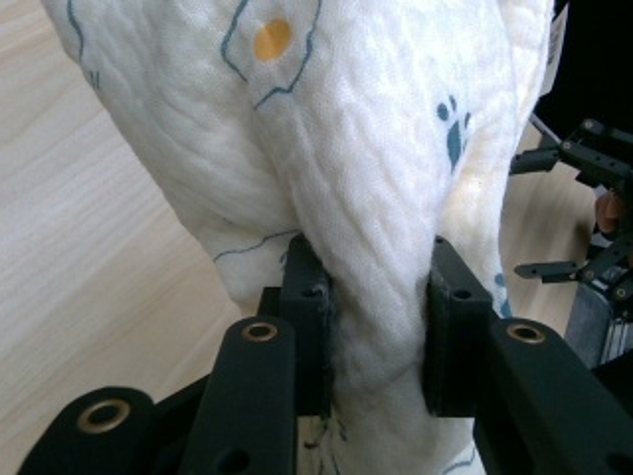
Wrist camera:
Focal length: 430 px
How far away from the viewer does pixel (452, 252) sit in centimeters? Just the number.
9.1
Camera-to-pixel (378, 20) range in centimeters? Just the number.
7.5
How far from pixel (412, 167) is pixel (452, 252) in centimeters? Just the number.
2.3
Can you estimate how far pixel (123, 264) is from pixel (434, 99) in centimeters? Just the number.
18.9
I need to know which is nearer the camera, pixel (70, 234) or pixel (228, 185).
pixel (228, 185)
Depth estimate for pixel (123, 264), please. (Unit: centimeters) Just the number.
22.2
